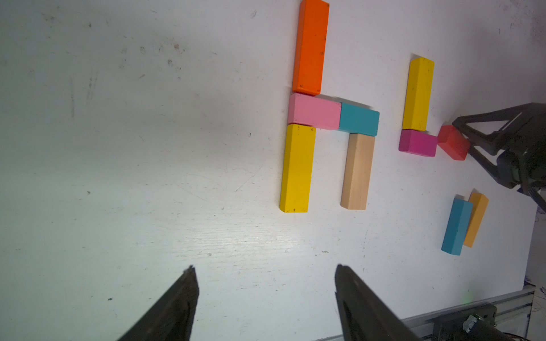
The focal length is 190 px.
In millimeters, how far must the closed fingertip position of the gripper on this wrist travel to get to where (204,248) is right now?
122

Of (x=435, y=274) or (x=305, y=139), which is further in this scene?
(x=435, y=274)

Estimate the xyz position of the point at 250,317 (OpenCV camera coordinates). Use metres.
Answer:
(-0.023, 0.161, 0.220)

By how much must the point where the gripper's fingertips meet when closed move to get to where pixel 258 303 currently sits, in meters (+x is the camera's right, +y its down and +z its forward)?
(-0.014, 0.096, 0.126)

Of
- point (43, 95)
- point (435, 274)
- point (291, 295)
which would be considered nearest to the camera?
point (43, 95)

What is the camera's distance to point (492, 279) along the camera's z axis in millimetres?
404

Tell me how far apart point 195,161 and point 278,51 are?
13.5 cm

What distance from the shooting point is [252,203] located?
0.206 m

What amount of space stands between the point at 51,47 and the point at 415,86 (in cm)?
37.9

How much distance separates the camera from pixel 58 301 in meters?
0.158

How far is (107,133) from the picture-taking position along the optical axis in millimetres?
158

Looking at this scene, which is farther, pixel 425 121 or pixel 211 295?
pixel 425 121

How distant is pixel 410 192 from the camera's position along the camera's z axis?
0.290 metres

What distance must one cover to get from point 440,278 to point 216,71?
0.474m

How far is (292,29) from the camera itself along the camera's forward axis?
0.661 ft

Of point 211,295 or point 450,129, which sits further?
point 450,129

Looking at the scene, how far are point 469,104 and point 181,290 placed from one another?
18.33 inches

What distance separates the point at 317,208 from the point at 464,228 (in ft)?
0.950

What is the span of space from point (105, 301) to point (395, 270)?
0.364 metres

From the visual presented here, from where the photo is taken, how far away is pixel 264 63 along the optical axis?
19.5cm

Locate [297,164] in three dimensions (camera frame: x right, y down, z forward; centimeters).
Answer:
(2.9, -0.3, 20.4)

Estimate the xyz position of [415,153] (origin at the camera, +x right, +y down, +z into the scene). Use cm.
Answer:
(20.3, -2.0, 26.8)

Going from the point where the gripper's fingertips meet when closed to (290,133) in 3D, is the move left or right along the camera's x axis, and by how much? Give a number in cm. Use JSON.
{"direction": "right", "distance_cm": 2.0}

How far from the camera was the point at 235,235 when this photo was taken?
20.3cm

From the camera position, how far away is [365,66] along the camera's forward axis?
0.782ft

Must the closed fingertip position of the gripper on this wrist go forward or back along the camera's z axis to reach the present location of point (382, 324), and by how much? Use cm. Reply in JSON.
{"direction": "back", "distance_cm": 3.4}

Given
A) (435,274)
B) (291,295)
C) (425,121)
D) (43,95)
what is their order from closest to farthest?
(43,95)
(291,295)
(425,121)
(435,274)
